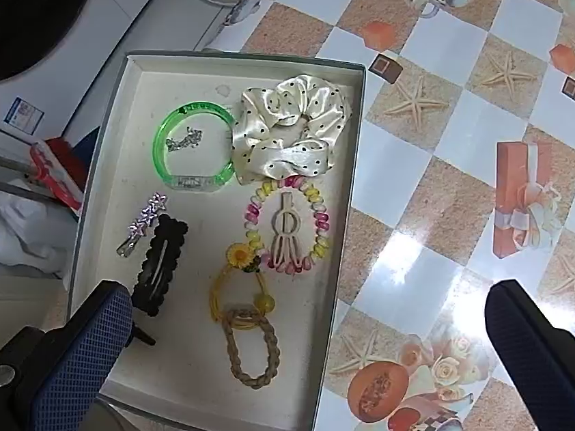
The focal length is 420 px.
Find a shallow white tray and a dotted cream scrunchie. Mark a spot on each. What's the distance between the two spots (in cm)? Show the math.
Shallow white tray: pixel (179, 382), depth: about 29.6 cm
Dotted cream scrunchie: pixel (304, 98), depth: about 31.6 cm
Gap in the image plane: about 24.7 cm
Depth gap = 31.6 - 29.6 = 2.0 cm
Total distance = sqrt(gap in the image plane^2 + depth gap^2) = sqrt(24.7^2 + 2.0^2) = 24.8 cm
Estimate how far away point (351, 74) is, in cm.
32.1
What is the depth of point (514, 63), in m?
0.334
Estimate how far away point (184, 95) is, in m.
0.355
